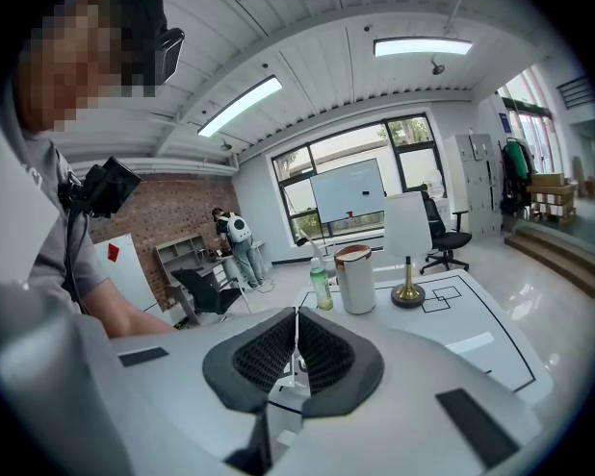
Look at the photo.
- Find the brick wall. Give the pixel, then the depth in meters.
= (169, 222), 1.95 metres
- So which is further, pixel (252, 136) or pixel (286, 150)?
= pixel (286, 150)
